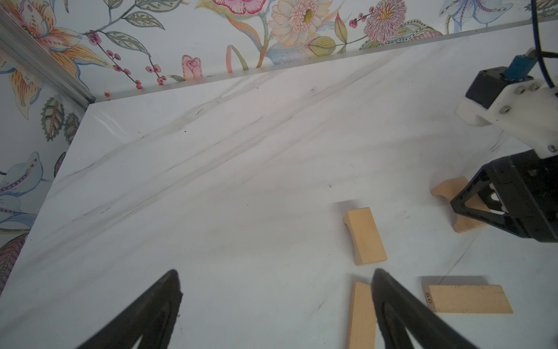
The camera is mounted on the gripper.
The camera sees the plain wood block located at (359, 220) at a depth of 247mm.
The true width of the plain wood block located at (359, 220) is 32mm.
